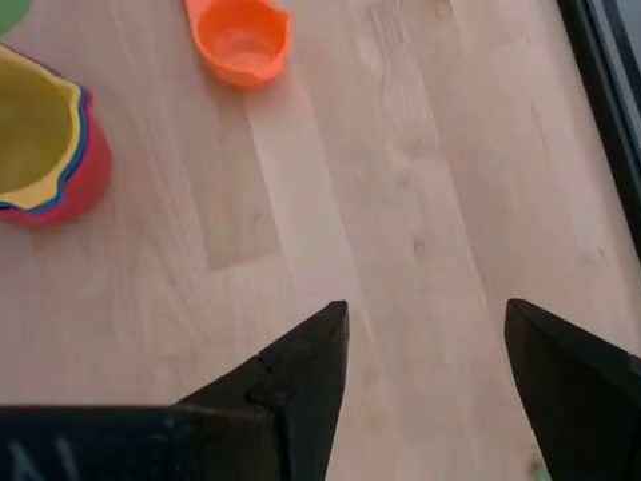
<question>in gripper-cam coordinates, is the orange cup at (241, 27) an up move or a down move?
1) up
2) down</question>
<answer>1</answer>
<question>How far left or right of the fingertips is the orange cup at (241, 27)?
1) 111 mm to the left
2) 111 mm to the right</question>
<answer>1</answer>
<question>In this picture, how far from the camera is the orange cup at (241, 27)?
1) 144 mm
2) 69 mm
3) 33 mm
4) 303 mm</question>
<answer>4</answer>
